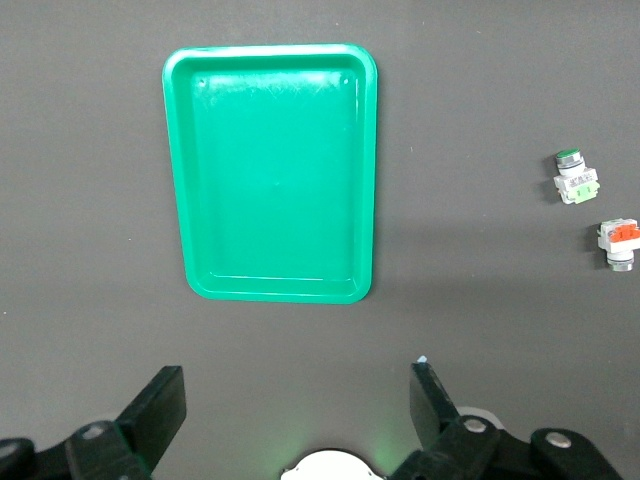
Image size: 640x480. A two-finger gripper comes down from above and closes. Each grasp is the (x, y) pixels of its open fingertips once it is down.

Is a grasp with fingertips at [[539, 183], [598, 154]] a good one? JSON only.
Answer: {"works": true}

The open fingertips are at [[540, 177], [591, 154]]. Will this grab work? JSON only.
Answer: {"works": true}

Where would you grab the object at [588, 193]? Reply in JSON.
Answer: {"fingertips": [[545, 183], [595, 165]]}

